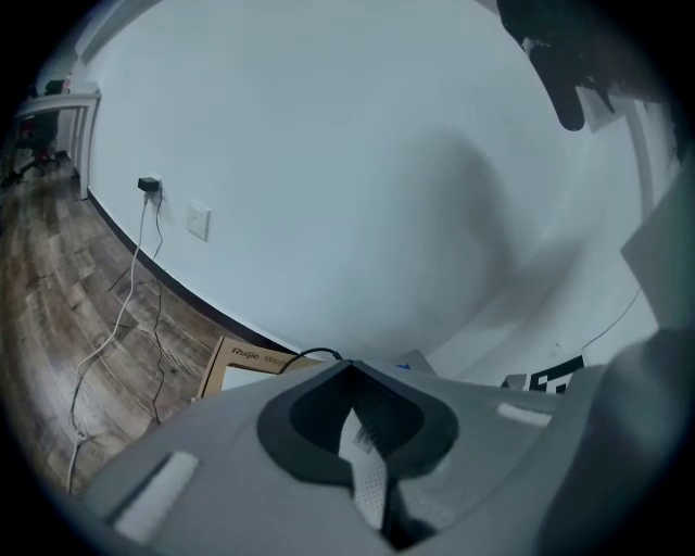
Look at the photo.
Operator: What's the additional depth of the point at (x=276, y=236) compared with the point at (x=426, y=141) (millimetres)?
Robot: Depth difference is 112 millimetres.
Operator: What's the z-distance of the point at (x=420, y=200) from the camera (millimetres)?
Robot: Close to 294 millimetres.
Operator: What's the camera depth reading for the point at (x=340, y=248) (millimetres)?
Robot: The camera is 355 millimetres from the point at (x=340, y=248).
Operator: depth of the point at (x=220, y=159)
Measure in millimetres.
Robot: Around 269 millimetres.
Operator: Let me know whether the point at (x=489, y=219) is farther from the camera than 600 millimetres.
Robot: no
Operator: How far off is the point at (x=384, y=223) from whoever took this picture (millimetres)?
Robot: Roughly 323 millimetres.
Operator: How far would I have to move to get from the point at (x=489, y=219) to the point at (x=384, y=223) in a straight line (millimetres)?
Robot: 245 millimetres or so.
